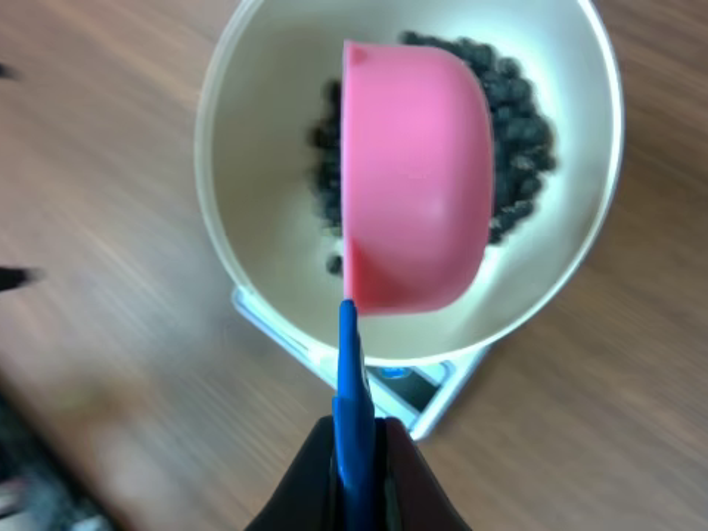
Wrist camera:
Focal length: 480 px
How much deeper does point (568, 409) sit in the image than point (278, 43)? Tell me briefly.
Relative to point (278, 43), point (568, 409) is further back by 3.9 centimetres.
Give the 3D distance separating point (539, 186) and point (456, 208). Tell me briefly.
Going straight from point (539, 186) to point (456, 208) covers 11.2 centimetres.
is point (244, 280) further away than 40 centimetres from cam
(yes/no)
no
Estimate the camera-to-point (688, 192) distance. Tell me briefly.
From the viewpoint of this photo, point (688, 192) is 22.3 centimetres away.
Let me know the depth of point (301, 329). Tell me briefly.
In camera coordinates, point (301, 329) has a depth of 20.5 centimetres.
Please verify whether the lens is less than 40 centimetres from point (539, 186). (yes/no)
yes
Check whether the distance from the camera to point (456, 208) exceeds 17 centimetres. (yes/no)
no
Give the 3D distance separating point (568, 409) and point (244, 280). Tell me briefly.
The estimated distance from point (244, 280) to point (568, 409) is 18.5 centimetres.
